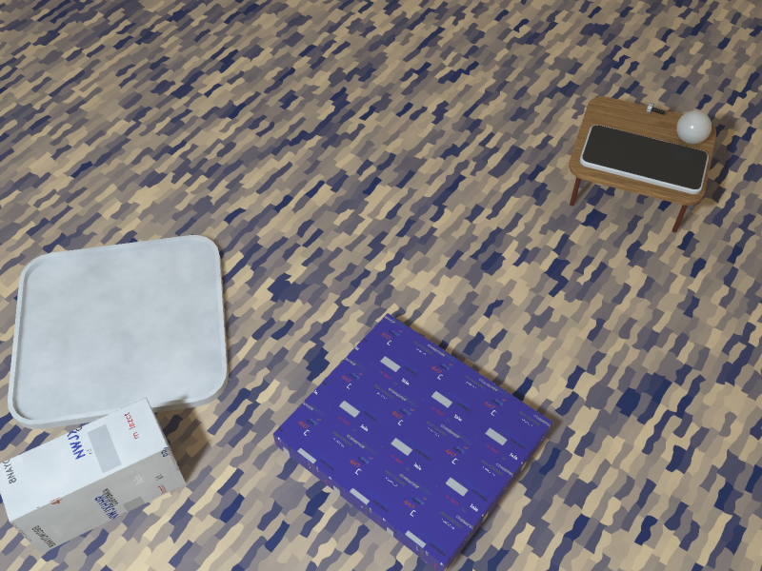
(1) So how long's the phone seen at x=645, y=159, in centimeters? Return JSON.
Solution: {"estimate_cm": 15.3}
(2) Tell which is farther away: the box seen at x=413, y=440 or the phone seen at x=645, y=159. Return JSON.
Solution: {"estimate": "phone"}
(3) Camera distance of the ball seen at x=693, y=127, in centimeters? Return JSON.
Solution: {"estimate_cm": 111.4}
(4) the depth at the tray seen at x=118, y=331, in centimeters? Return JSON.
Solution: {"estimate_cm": 107.1}
